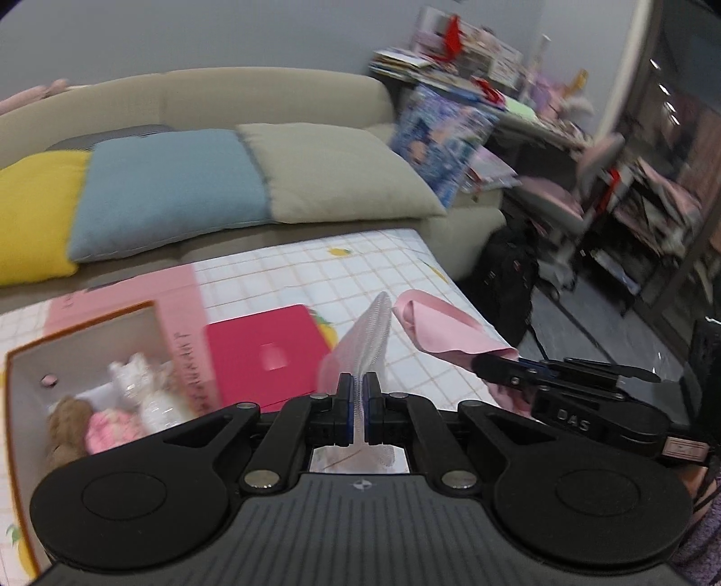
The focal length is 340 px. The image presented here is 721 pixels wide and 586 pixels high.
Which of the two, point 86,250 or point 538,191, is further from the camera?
point 538,191

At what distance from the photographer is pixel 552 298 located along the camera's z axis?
145.4 centimetres

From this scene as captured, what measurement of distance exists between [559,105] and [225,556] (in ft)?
7.610

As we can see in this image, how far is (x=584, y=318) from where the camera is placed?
55.46 inches

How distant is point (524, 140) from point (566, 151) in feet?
1.043

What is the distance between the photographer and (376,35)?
4.000 ft

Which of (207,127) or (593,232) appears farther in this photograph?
(593,232)

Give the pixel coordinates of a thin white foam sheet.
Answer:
(366, 336)

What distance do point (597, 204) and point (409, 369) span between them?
4.684ft

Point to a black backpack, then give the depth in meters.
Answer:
[505, 266], 0.944 meters

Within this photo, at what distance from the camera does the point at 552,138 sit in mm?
1308

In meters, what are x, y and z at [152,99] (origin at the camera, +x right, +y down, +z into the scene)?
(-0.718, -0.689, 0.830)

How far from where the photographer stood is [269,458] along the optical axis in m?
0.068

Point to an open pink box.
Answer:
[27,361]

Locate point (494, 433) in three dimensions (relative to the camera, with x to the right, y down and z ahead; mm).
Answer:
(33, 33, 75)

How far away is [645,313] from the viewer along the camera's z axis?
153.2 centimetres

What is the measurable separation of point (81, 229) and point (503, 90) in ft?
6.436

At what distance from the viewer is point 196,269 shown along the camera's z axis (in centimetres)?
52.9

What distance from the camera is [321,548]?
0.139ft
